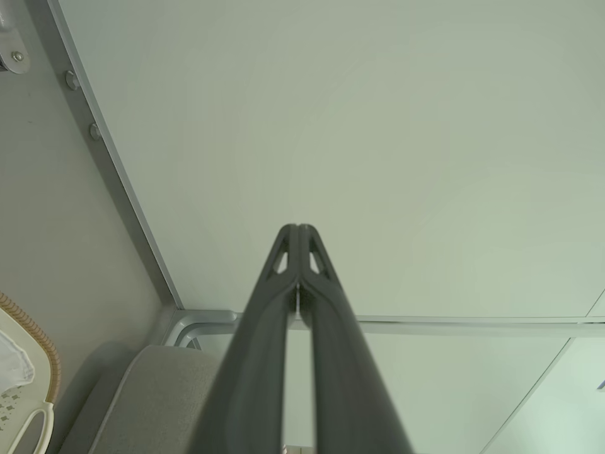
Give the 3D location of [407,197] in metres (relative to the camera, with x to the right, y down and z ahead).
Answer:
(0.218, -0.063, 0.643)

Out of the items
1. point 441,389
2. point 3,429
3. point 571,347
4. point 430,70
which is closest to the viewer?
point 3,429

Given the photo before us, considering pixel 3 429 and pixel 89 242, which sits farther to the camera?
pixel 89 242

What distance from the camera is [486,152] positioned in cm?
56.9

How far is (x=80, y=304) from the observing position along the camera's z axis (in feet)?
2.04

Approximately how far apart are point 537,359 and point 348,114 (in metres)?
0.97

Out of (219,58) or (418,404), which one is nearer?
(219,58)

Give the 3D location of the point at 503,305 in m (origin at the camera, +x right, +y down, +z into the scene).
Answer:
(0.532, 0.207, 0.829)

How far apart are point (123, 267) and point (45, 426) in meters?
0.45

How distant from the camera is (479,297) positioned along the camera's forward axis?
819mm

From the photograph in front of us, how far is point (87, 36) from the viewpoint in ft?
1.60

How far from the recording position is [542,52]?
0.46 m

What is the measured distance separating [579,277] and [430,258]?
36.5cm

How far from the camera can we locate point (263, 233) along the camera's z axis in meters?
0.73

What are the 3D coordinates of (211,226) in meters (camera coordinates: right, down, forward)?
(-0.215, -0.002, 0.726)

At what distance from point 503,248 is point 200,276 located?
744 mm

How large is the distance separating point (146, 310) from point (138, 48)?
677mm

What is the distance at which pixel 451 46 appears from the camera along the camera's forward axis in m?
0.47

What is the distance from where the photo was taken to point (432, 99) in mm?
521

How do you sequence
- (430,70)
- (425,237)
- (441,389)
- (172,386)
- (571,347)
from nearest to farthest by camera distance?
1. (430,70)
2. (172,386)
3. (425,237)
4. (571,347)
5. (441,389)

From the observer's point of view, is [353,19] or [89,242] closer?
[353,19]

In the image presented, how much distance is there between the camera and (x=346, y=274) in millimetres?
795

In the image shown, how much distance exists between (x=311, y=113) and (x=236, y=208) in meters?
0.27
